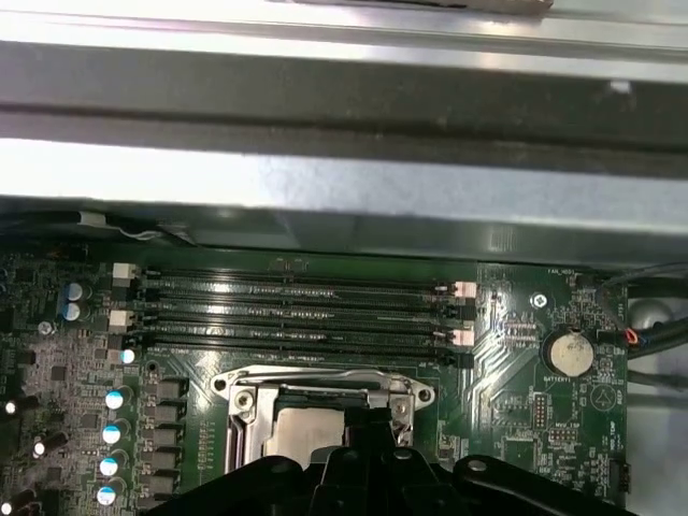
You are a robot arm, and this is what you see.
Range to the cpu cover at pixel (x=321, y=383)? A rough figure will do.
Roughly 19 centimeters
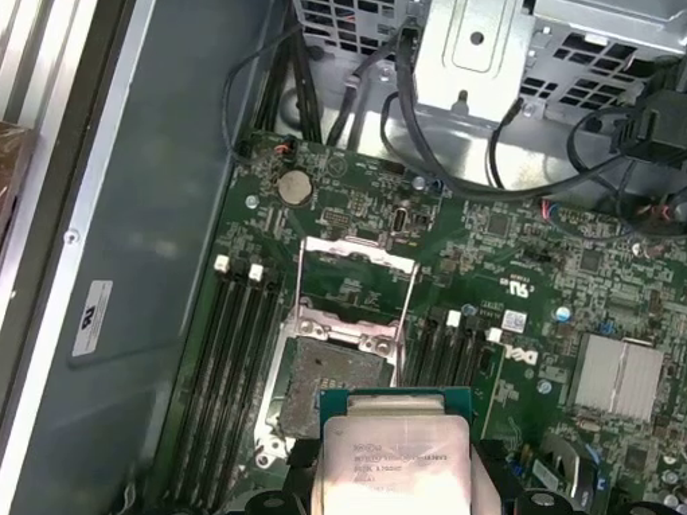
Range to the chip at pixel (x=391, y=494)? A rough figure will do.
Roughly 15 centimeters
